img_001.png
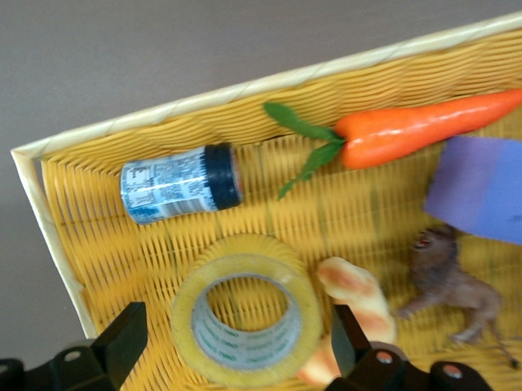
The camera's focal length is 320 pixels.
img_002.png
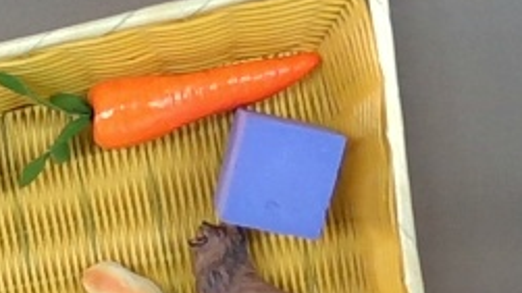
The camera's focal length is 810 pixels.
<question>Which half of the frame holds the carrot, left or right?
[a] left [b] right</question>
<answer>[a]</answer>
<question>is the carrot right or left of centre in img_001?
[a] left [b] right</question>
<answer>[b]</answer>
